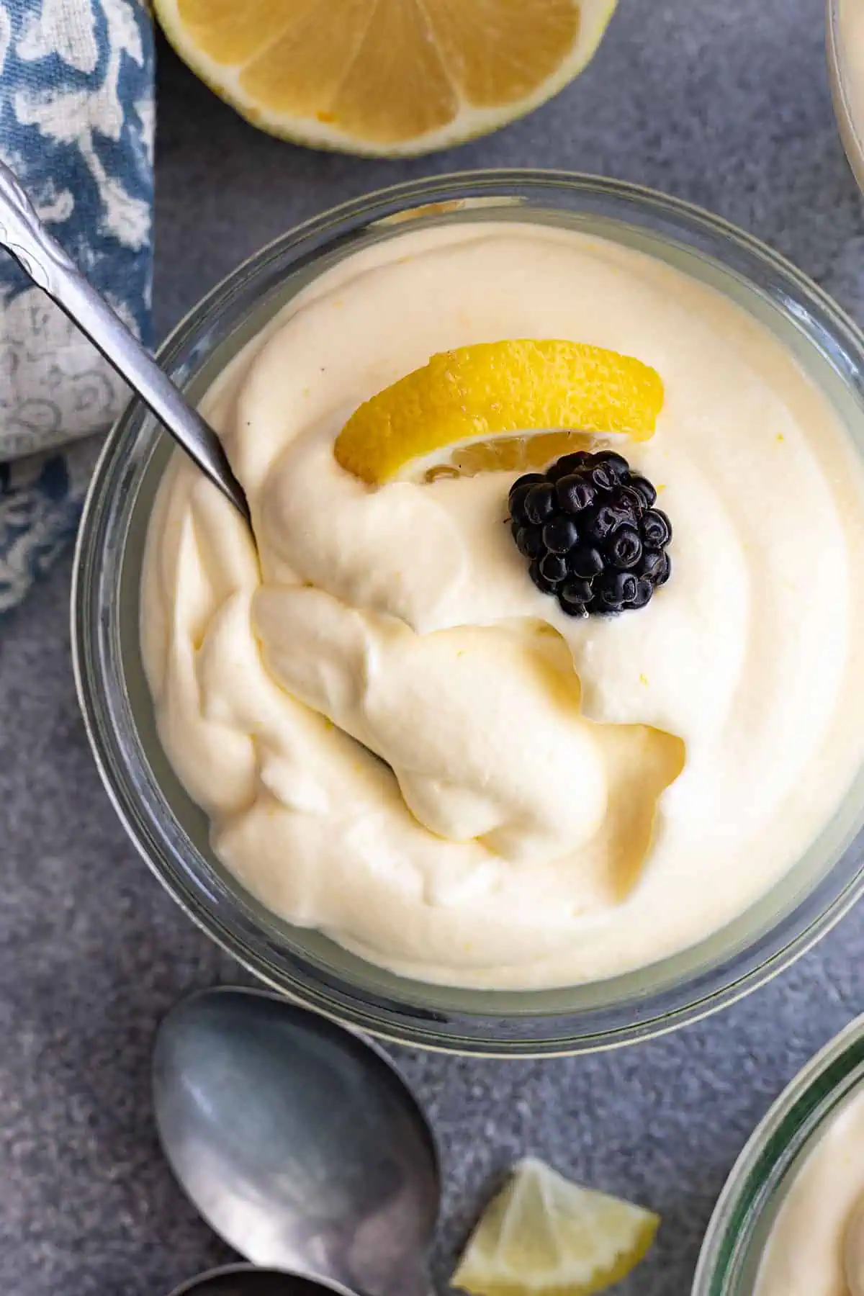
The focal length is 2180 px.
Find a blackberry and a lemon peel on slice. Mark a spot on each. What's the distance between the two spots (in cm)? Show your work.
Blackberry: pixel (592, 533), depth ~ 29.9 cm
Lemon peel on slice: pixel (496, 403), depth ~ 30.1 cm
Difference in the image plane ~ 2.2 cm
Depth difference = 30.1 - 29.9 = 0.2 cm
Total distance = sqrt(difference in the image plane**2 + depth difference**2) = sqrt(2.2**2 + 0.2**2) = 2.2 cm
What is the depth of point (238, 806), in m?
0.34
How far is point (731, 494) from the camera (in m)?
0.32
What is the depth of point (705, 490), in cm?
32.2
